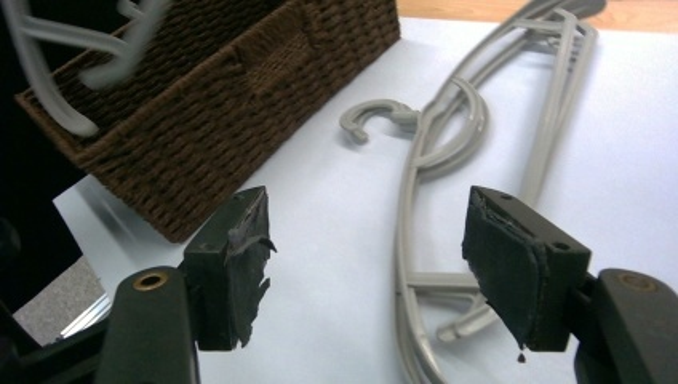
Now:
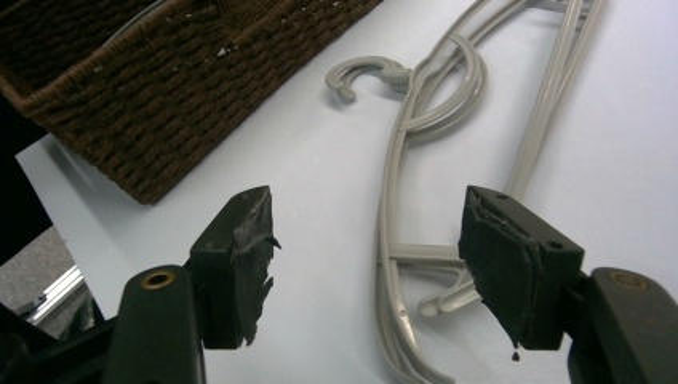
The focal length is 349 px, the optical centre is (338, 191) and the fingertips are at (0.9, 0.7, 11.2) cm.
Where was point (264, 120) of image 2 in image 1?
[283, 161]
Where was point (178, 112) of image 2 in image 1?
[206, 157]
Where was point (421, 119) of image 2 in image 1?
[430, 156]
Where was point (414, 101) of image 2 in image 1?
[423, 140]
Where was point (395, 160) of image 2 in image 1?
[408, 194]
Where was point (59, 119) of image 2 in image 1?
[107, 168]
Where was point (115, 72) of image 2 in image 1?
[155, 125]
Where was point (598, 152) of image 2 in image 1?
[597, 183]
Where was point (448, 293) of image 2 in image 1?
[464, 318]
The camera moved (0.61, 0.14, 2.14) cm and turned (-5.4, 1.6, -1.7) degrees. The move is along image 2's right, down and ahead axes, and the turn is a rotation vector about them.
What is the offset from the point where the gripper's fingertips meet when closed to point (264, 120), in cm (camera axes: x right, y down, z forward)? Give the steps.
Same point in image 1: (283, 161)
Lens distortion: small
Without the rotation = (283, 161) rotated by (5.4, -1.6, 1.7) degrees = (274, 125)
Disparity in x = 274 - 264 = 10 px
Pixels from centre = 274 - 338 = -64 px
Depth = (focal length * move right - pixels from centre * move ahead) / disparity = (349 * 0.61 - (-64) * 2.14) / 10 = (212.89 - (-136.96)) / 10 = 349.85 / 10 = 35.0 cm
Right of the camera = (x - centre x) * depth / focal length = (264 - 338) * 35.0 / 349 = -7.4 cm
Down from the camera = (y - centre y) * depth / focal length = (120 - 191) * 35.0 / 349 = -7.1 cm
From the fingertips = (right, down, depth) - fingertips = (-7.4, -7.1, 35.0) - (0.9, 0.7, 11.2) = (-8.3, -7.8, 23.8) cm
Between the fingers? no
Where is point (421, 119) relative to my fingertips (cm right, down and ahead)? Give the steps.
Same point in image 1: (430, 156)
Lens distortion: small
Without the rotation = (430, 156) rotated by (5.4, -1.6, 1.7) degrees = (422, 125)
Disparity in y = 125 - 119 = 6 px, too small to triangulate
Estimated depth: about 26.2 cm
Right of the camera = (x - centre x) * depth / focal length = (421 - 338) * 26.2 / 349 = 6.2 cm
Down from the camera = (y - centre y) * depth / focal length = (119 - 191) * 26.2 / 349 = -5.4 cm
From the fingertips = (right, down, depth) - fingertips = (6.2, -5.4, 26.2) - (0.9, 0.7, 11.2) = (5.3, -6.1, 15.0) cm
Between the fingers? no
